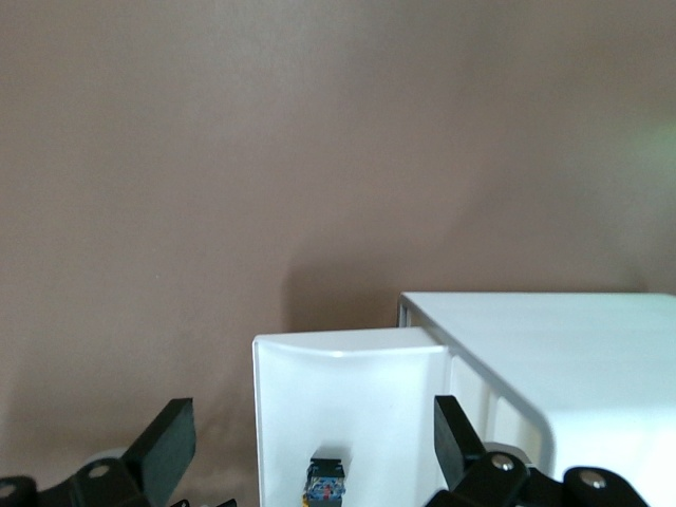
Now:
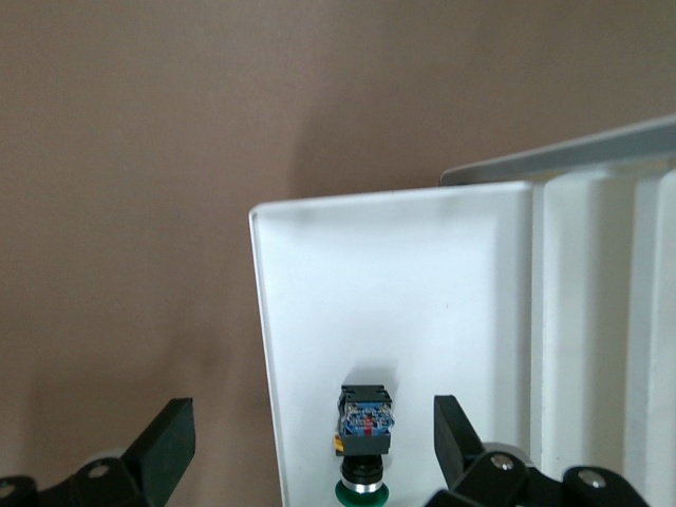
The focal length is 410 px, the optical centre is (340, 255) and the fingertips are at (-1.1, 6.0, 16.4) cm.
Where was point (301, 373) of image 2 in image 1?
[282, 448]
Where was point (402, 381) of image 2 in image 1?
[355, 457]
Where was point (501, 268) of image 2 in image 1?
[430, 387]
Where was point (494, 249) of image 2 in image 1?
[426, 378]
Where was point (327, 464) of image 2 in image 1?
out of view
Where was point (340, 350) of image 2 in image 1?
[312, 433]
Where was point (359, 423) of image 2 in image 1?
[320, 491]
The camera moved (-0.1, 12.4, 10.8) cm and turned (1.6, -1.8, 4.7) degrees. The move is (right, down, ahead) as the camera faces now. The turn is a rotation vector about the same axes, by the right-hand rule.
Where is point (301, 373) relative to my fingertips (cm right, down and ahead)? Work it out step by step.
Same point in image 1: (282, 448)
Lens distortion: small
Without the rotation = (282, 448) rotated by (-1.6, 1.8, -4.7) degrees = (311, 465)
Shift in y = 465 − 373 = 92 px
Pixels from centre = 465 − 255 = 210 px
Depth = (focal length × move down − pixels from centre × move ahead) ÷ shift = (410 × 12.4 − 210 × 10.8) ÷ 92 = (5084 − 2268) ÷ 92 = 2816 ÷ 92 = 30.6 cm
Right of the camera = (x − centre x) × depth ÷ focal length = (301 − 340) × 30.6 ÷ 410 = -2.9 cm
Down from the camera = (y − centre y) × depth ÷ focal length = (373 − 255) × 30.6 ÷ 410 = 8.8 cm
Offset = (right, down, depth) − fingertips = (-2.9, 8.8, 30.6) − (-1.1, 6.0, 16.4) = (-1.8, 2.8, 14.2) cm
Between the fingers? no
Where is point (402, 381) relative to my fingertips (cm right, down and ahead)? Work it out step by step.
Same point in image 1: (355, 457)
Lens distortion: small
Without the rotation = (355, 457) rotated by (-1.6, 1.8, -4.7) degrees = (385, 469)
Shift in y = 469 − 381 = 88 px
Pixels from centre = 469 − 255 = 214 px
Depth = (focal length × move down − pixels from centre × move ahead) ÷ shift = (410 × 12.4 − 214 × 10.8) ÷ 88 = (5084 − 2311.2) ÷ 88 = 2772.8 ÷ 88 = 31.5 cm
Right of the camera = (x − centre x) × depth ÷ focal length = (402 − 340) × 31.5 ÷ 410 = 4.8 cm
Down from the camera = (y − centre y) × depth ÷ focal length = (381 − 255) × 31.5 ÷ 410 = 9.7 cm
Offset = (right, down, depth) − fingertips = (4.8, 9.7, 31.5) − (-1.1, 6.0, 16.4) = (5.9, 3.7, 15.1) cm
Between the fingers? no
